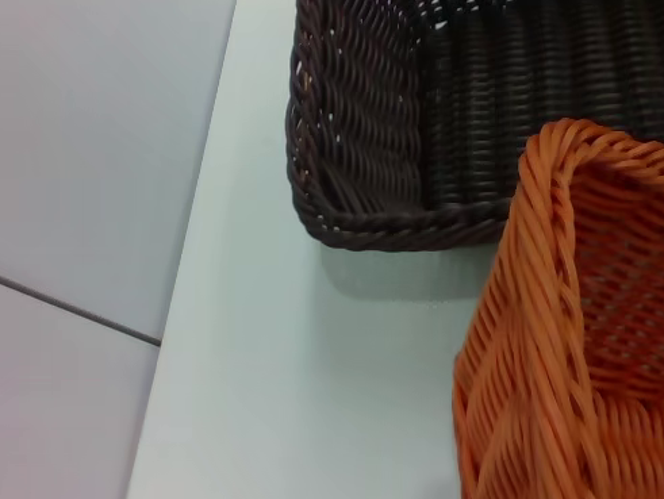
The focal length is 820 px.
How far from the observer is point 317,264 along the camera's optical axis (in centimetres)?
48.1

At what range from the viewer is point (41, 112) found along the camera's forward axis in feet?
1.507

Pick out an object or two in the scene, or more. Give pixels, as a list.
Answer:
- brown basket (365,122)
- orange basket (636,367)

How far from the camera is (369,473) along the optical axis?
0.416 meters

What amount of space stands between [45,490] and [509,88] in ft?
1.076

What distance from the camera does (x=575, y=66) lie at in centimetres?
43.7

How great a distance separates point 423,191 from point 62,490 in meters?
0.253

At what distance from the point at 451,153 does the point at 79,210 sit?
0.212 m

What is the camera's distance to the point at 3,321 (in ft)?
1.375

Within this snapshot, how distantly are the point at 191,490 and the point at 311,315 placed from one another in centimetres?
11.9

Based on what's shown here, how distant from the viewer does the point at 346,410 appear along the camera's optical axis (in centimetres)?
43.4

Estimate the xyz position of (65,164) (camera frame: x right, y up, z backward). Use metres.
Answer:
(-0.149, 0.048, -0.468)

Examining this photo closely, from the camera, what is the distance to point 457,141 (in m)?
0.458

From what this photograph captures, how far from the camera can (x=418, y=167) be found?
0.466 meters

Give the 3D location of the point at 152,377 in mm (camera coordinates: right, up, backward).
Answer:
(-111, -79, -513)
